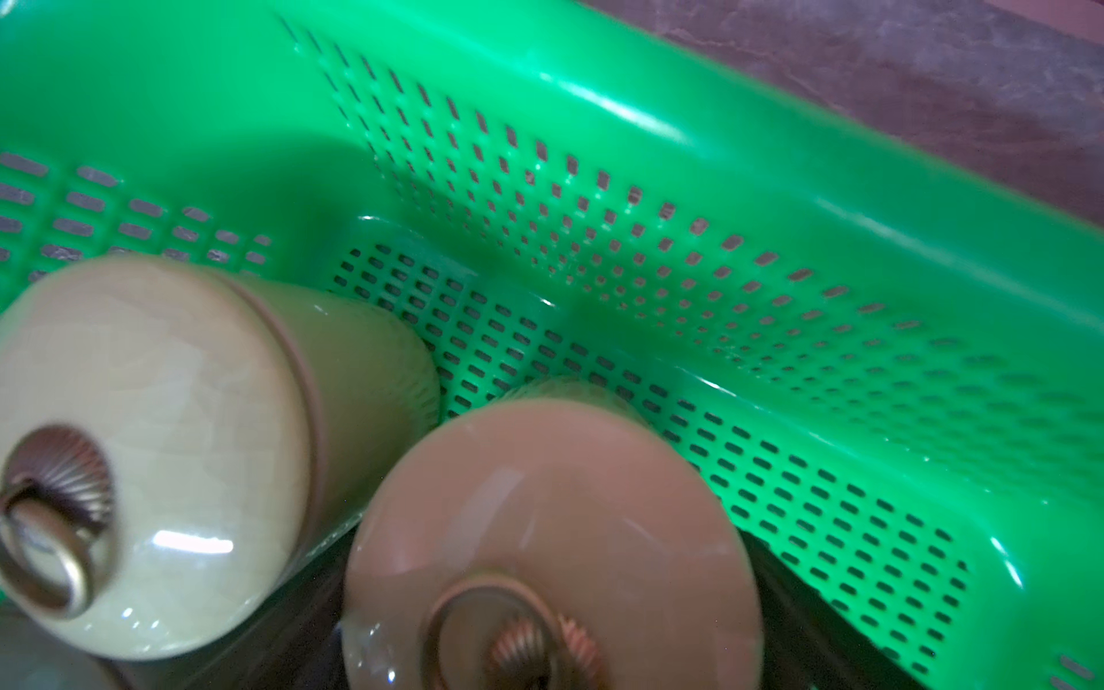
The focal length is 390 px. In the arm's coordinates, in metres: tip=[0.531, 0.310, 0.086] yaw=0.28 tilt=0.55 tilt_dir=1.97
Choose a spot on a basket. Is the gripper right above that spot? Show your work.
Basket: pixel (607, 217)
Spot straight below the gripper: (547, 560)
Offset right in the image ≈ 0.015 m
Offset up in the image ≈ 0.079 m
Image right, in the arm's axes = (cos(yaw), sin(yaw)) = (cos(0.28), sin(0.28)) = (0.961, 0.276)
Image up, in the arm's axes = (-sin(yaw), cos(yaw)) = (-0.276, 0.961)
Move = offset right × image right + offset up × image up = 0.015 × (0.961, 0.276) + 0.079 × (-0.276, 0.961) = (-0.007, 0.080) m
Target = tip + move = (0.531, 0.310) + (-0.007, 0.080) = (0.524, 0.390) m
Distance to move = √((-0.007)² + 0.080²) = 0.080 m
Lined up (within 0.02 m)? 0.080 ≥ 0.02, so no
